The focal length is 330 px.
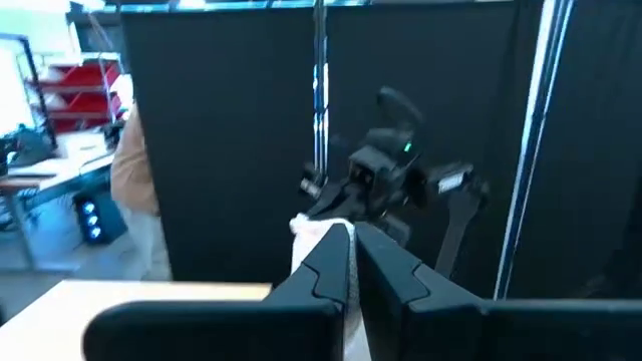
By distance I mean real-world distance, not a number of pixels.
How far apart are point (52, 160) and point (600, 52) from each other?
429.1 centimetres

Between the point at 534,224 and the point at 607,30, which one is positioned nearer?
the point at 607,30

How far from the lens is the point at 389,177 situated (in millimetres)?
423

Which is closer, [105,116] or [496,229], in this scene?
[496,229]

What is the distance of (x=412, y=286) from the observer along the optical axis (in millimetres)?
64

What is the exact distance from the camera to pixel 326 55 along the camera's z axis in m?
1.20

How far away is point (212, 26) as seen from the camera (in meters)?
1.22

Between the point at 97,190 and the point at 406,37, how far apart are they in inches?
143.99

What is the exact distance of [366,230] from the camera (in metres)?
0.10

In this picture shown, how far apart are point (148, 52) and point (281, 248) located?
3.303ft

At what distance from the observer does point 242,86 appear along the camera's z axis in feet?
4.24

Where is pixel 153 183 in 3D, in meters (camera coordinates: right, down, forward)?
(-0.791, -0.005, 1.507)

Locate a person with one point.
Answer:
(135, 191)

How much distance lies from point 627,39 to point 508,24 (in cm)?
37.1

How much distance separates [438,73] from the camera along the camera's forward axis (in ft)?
3.87

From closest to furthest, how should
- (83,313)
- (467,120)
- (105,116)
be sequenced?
(83,313) < (467,120) < (105,116)

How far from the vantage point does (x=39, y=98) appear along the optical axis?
337.1cm

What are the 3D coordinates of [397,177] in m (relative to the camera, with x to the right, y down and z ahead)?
(0.102, -0.009, 0.447)
